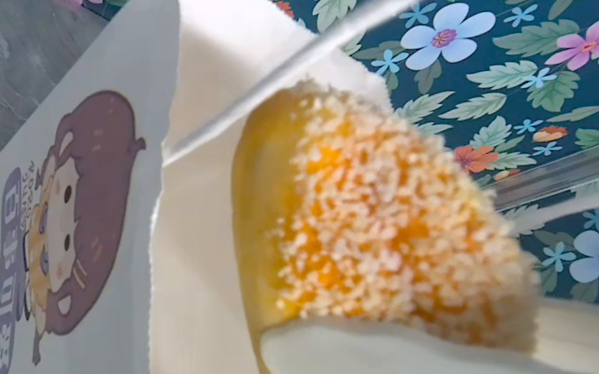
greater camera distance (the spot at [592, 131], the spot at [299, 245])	The spot at [592, 131].
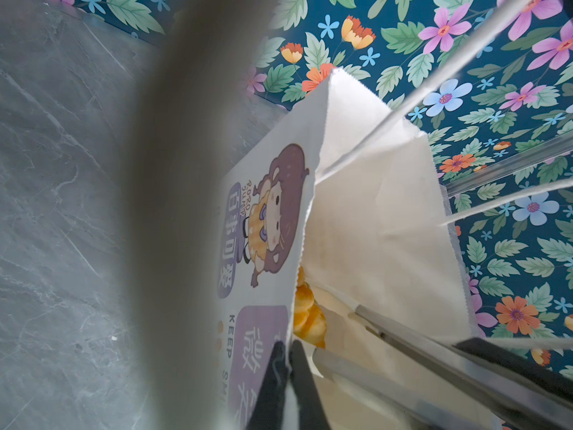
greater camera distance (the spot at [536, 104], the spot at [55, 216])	The spot at [536, 104].
